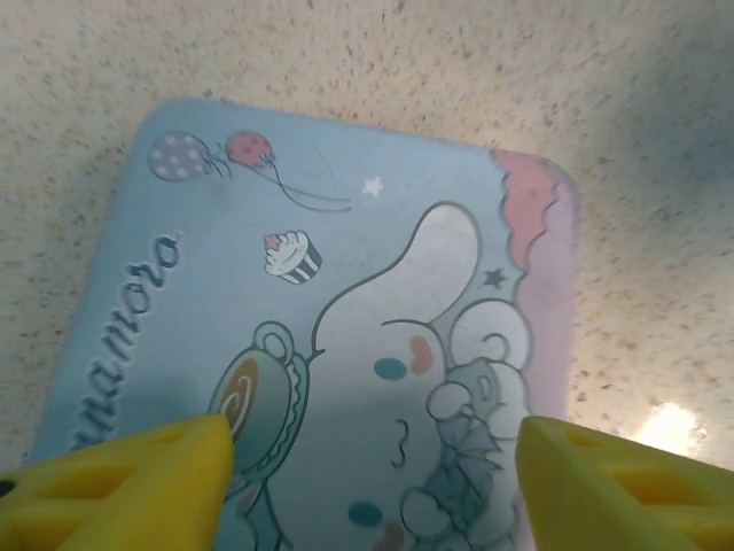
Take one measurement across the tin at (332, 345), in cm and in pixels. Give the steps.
True size ≈ 12.7 cm
Opposite edges: (83, 302), (567, 386)
Size in pixels = √((567 - 83)² + (386 - 302)²) = 491 px
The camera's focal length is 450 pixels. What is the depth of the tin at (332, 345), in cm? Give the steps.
Distance from the camera = focal length · true size / size in pixels = 450 · 12.7 / 491 = 11.6 cm
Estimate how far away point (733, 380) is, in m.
0.19
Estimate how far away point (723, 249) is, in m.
0.20
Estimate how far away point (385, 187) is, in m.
0.12
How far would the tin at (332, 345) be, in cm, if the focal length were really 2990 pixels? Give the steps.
Distance from the camera = focal length · true size / size in pixels = 2990 · 12.7 / 491 = 77.3 cm
